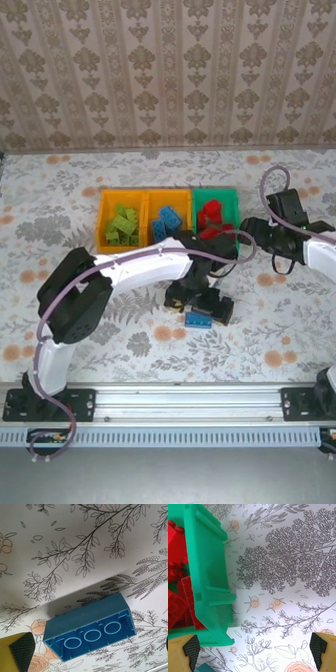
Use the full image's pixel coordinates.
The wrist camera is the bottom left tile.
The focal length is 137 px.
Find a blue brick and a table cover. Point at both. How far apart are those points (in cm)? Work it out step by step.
Blue brick: pixel (89, 624), depth ≈ 9.1 cm
Table cover: pixel (89, 539), depth ≈ 8.6 cm
Offset in the image plane ≈ 5.5 cm
Depth offset = 9.1 - 8.6 = 0.5 cm
Distance = √(offset in the image plane² + depth offset²) = √(5.5² + 0.5²) = 5.5 cm
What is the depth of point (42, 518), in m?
0.076
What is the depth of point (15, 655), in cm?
7.5
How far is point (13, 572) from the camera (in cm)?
8.9
